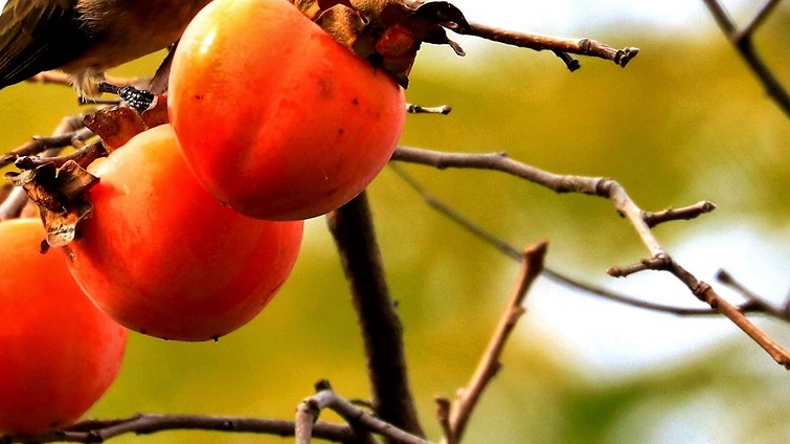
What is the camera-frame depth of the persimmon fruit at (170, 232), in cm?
521.9
